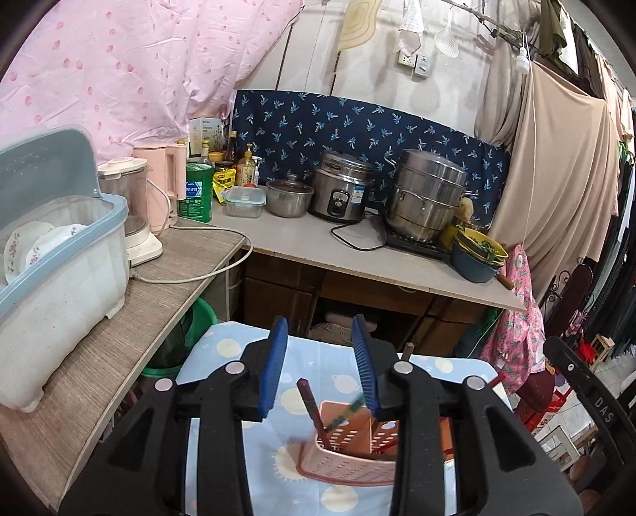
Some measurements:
In a right-to-left scan of the image, is the steel steamer pot near column 427, row 190 met after or before the midpoint?
before

If this photo were printed as a transparency, would the steel steamer pot near column 427, row 190 appear on the right or left when viewed face-up?
right

